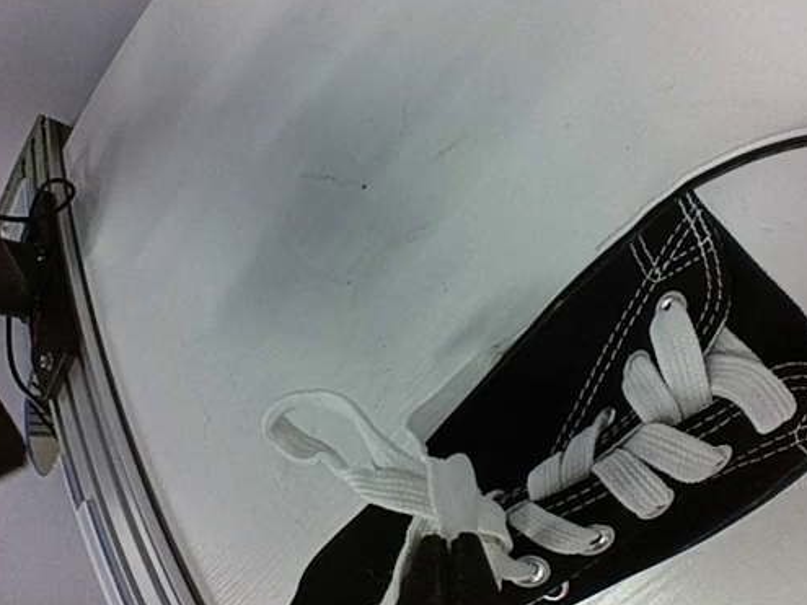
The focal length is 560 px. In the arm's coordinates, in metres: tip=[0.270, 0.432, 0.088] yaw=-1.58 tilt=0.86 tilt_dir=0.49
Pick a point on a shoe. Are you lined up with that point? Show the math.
Shoe: pixel (716, 359)
Spot straight below the gripper: (526, 523)
Gap right in the image: about 0.044 m
Gap up in the image: about 0.035 m
Image right, in the arm's axes = (cos(yaw), sin(yaw)) = (cos(-1.58), sin(-1.58)) = (-0.009, -1.000)
Image up, in the arm's axes = (-sin(yaw), cos(yaw)) = (1.000, -0.009)
Move = gap right * image right + gap up * image up = 0.044 * (-0.009, -1.000) + 0.035 * (1.000, -0.009) = (0.035, -0.044) m
Goal = tip + move = (0.270, 0.432) + (0.035, -0.044) = (0.305, 0.388) m
Distance to move = sqrt(0.035^2 + (-0.044)^2) = 0.056 m
Lined up (within 0.02 m)? 0.056 >= 0.02, so no
